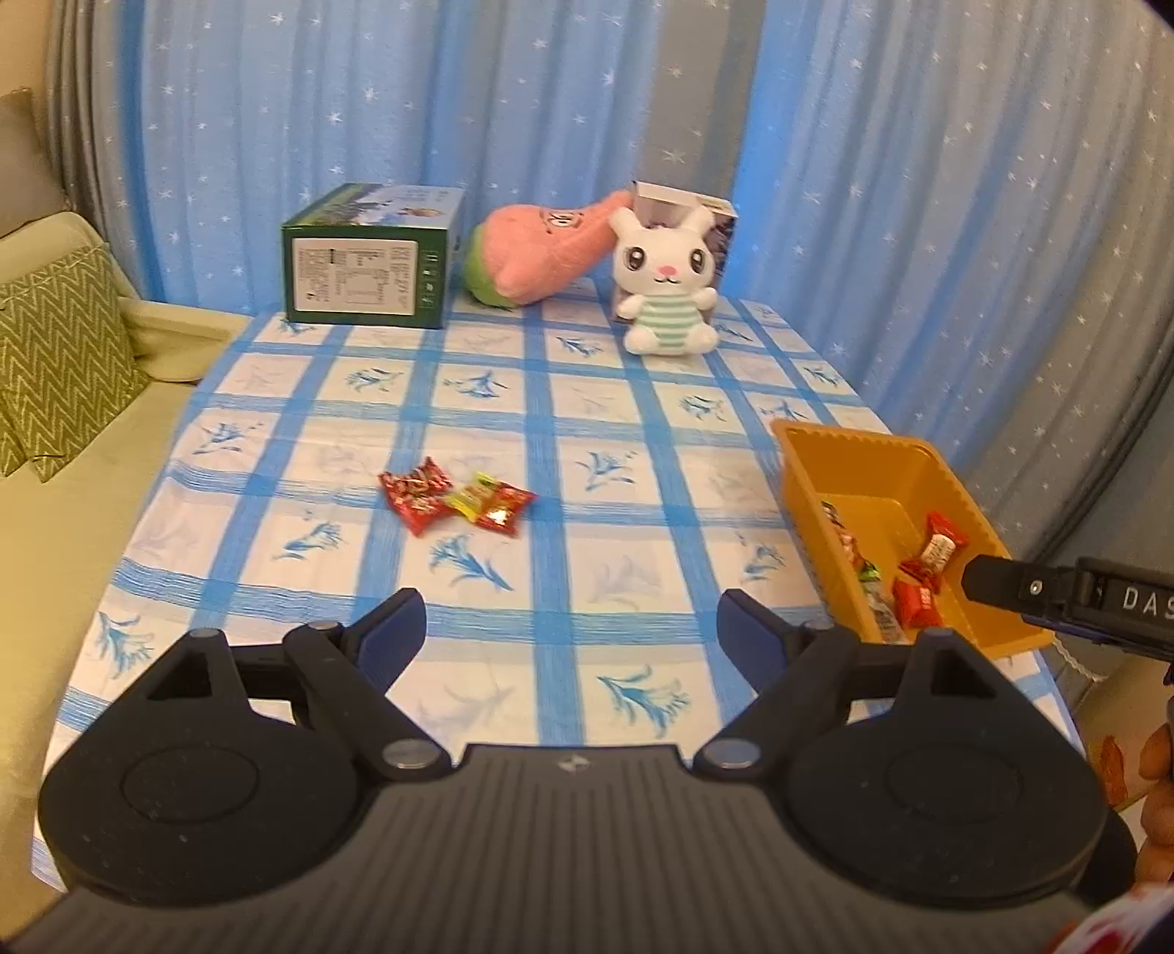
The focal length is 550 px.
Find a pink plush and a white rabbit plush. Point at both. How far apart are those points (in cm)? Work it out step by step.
Pink plush: at (536, 249), depth ≈ 66.1 cm
White rabbit plush: at (666, 266), depth ≈ 61.4 cm
Gap in the image plane ≈ 16.3 cm
Depth gap = 66.1 - 61.4 = 4.7 cm
Distance = √(gap in the image plane² + depth gap²) = √(16.3² + 4.7²) = 17.0 cm
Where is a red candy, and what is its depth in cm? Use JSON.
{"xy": [943, 538], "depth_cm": 42.3}
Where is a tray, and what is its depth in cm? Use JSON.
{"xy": [882, 481], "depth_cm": 51.9}
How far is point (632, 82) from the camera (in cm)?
72.8
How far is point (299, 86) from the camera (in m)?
0.77
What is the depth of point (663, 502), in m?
0.48
